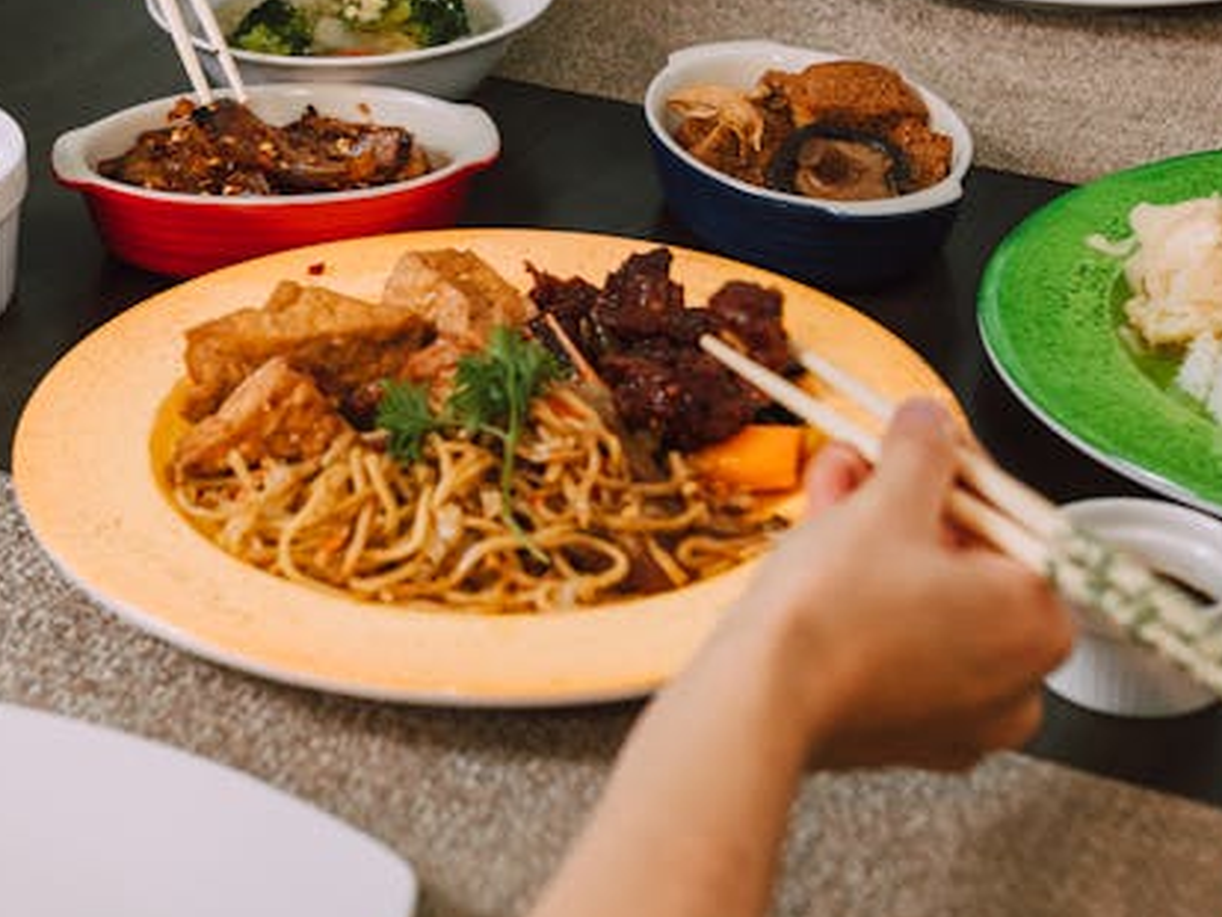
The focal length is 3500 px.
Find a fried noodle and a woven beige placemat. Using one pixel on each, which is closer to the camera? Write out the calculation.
Fried noodle: pixel (468, 516), depth ≈ 96.5 cm
Woven beige placemat: pixel (1090, 69), depth ≈ 129.5 cm
Comparison: 96.5 < 129.5
Closer to the camera: fried noodle
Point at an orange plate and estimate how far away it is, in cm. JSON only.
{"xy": [323, 628], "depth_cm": 91.2}
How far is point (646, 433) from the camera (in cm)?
99.8
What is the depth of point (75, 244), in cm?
113.8
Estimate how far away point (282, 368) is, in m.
0.997
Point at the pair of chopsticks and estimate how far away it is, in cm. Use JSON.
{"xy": [1037, 533], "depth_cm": 87.4}
